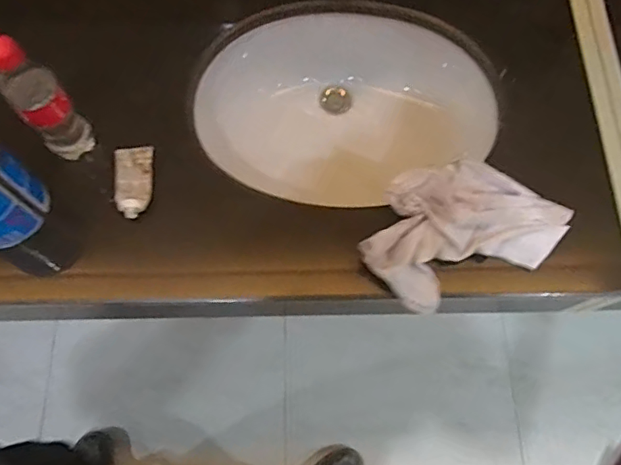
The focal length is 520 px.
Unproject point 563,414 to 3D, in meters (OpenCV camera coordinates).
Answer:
(0.661, 0.475, 1.354)

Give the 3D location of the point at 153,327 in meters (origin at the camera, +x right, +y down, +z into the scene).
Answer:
(-0.413, 0.252, 1.400)

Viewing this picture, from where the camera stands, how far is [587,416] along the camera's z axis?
1.33 meters

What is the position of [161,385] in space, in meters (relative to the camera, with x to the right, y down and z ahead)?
(-0.390, 0.402, 1.390)

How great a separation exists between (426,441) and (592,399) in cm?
44.0

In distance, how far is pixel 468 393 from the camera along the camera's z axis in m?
1.40

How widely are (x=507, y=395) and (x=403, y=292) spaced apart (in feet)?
3.06

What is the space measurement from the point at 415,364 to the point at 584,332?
0.45m

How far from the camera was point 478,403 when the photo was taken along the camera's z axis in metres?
1.39

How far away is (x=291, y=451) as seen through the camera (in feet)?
4.44

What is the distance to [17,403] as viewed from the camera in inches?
51.25

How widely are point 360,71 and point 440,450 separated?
3.268ft

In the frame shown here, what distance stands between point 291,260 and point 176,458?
2.365 feet

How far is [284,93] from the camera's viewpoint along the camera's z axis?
36.33 inches

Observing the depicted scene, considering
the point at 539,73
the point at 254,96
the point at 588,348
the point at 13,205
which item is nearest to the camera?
the point at 13,205

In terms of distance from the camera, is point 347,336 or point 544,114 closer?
point 544,114

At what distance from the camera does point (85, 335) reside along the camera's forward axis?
1.36 metres

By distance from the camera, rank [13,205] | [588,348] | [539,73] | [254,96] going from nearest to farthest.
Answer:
[13,205], [254,96], [539,73], [588,348]

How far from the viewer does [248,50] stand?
0.86 meters

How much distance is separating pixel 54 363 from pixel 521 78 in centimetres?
130.1

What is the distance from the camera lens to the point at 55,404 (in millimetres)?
1331

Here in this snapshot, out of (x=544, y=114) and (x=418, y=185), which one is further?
(x=544, y=114)

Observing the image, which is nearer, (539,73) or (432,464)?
(539,73)
